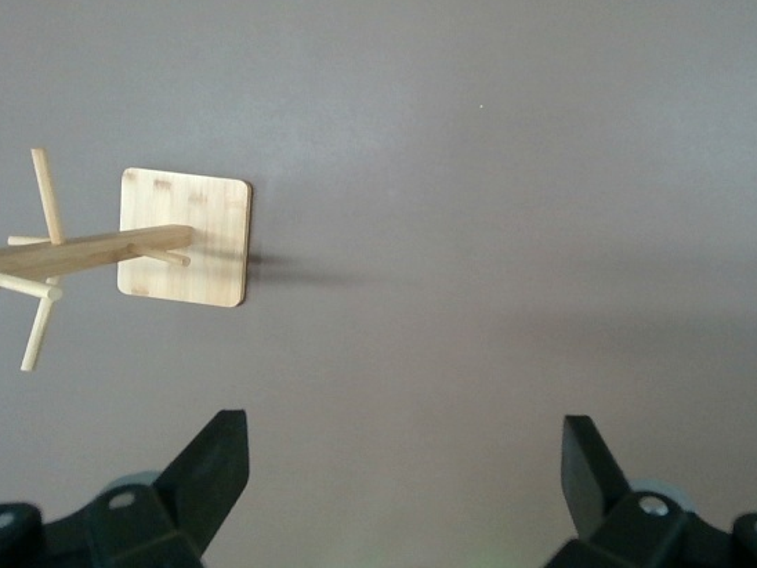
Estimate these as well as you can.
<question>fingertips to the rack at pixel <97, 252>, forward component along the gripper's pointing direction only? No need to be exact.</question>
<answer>318 mm.</answer>
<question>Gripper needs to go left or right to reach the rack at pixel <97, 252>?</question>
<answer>Left.</answer>
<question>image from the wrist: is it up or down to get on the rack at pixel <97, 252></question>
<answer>Up.</answer>
